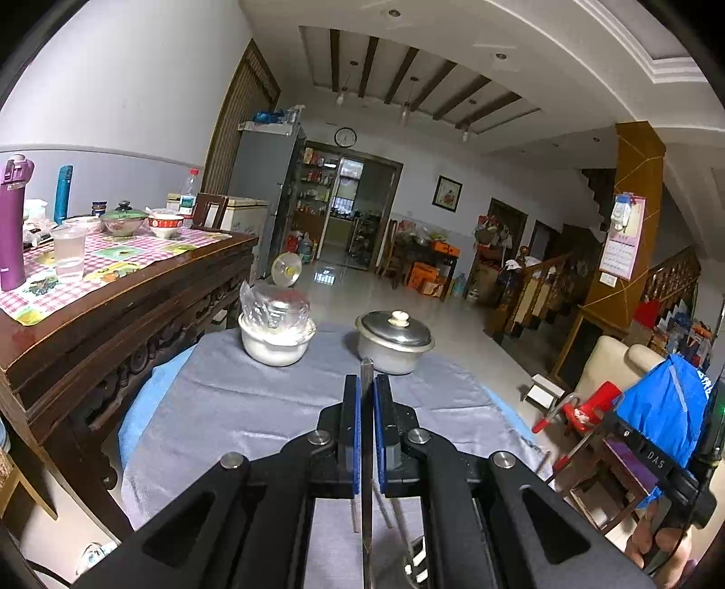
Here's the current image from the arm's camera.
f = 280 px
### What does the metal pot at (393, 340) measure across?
20.0 cm.

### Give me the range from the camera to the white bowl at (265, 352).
58.0 cm.

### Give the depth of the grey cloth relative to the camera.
45.6 cm.

